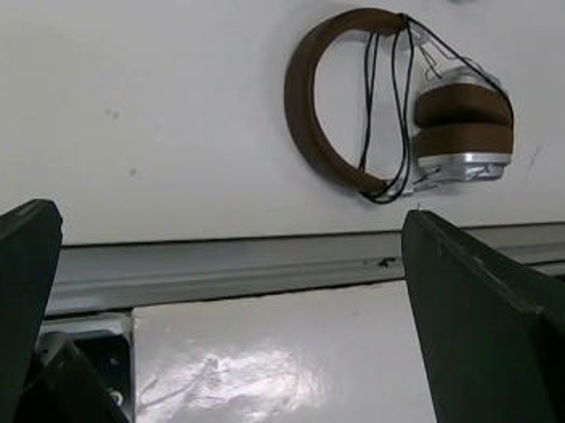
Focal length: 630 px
Q: Is the horizontal gap from the brown ear cup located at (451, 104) to the left edge bigger than half the image width?
A: Yes.
Q: Which of the brown ear cup or the brown headband would a right-to-left scan of the image pass over second?
A: The brown headband.
